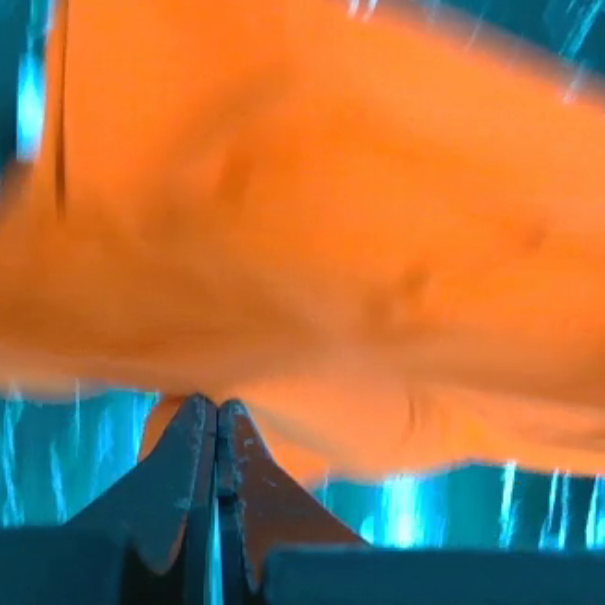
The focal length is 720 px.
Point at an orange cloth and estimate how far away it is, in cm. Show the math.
Position in the image: (363, 226)
Edge pixels: (341, 475), (492, 34)
Apparent size = √((492 - 341)² + (475 - 34)²) = 466 px
Actual size ≈ 29.5 cm
Depth = focal length × actual size / apparent size = 720 × 29.5 / 466 = 45.6 cm
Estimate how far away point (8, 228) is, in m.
0.364
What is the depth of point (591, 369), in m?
0.458
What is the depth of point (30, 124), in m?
0.384
